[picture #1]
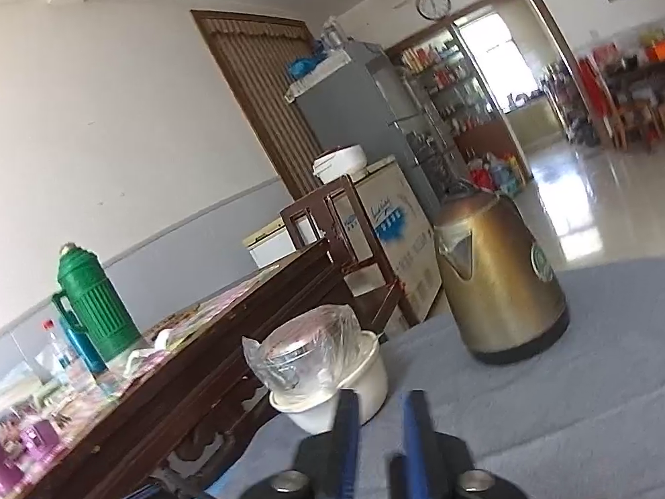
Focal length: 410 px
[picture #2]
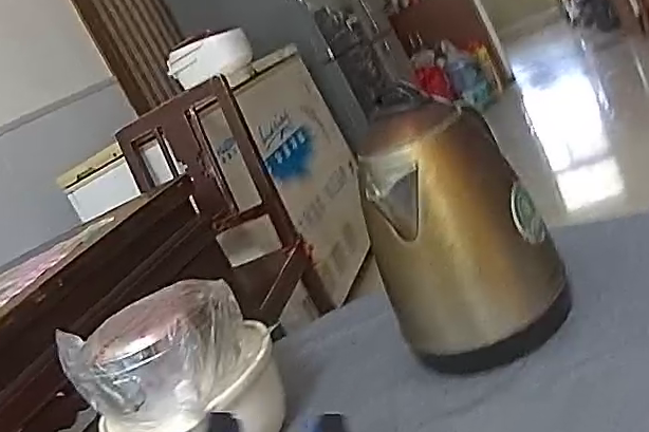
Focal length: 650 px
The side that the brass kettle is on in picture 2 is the right.
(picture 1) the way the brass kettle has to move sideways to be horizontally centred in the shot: left.
